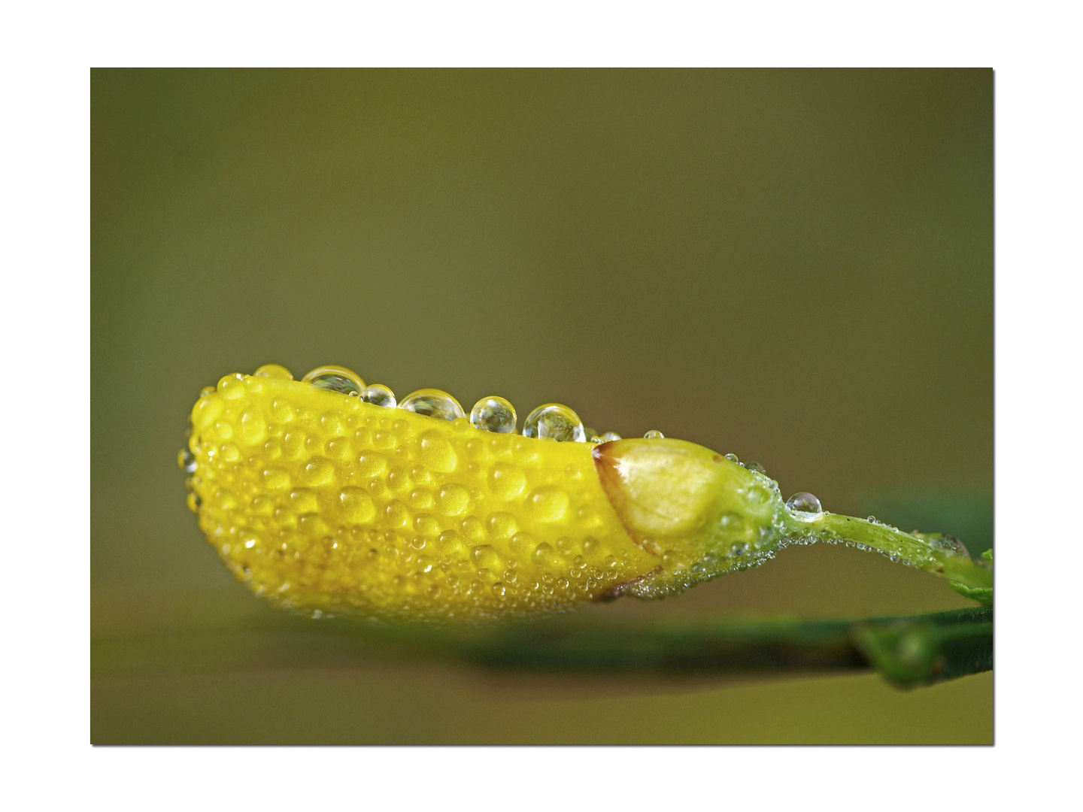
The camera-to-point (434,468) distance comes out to 34 millimeters.
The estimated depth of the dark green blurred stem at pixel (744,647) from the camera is 32 millimeters.
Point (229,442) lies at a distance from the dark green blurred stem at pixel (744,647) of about 16 millimeters.
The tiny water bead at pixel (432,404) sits 36 millimeters from the camera.
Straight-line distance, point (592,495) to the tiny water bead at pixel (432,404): 6 millimeters.
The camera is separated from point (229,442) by 35 millimeters.
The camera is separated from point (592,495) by 33 millimeters.
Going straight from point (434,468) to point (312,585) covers 6 millimeters.
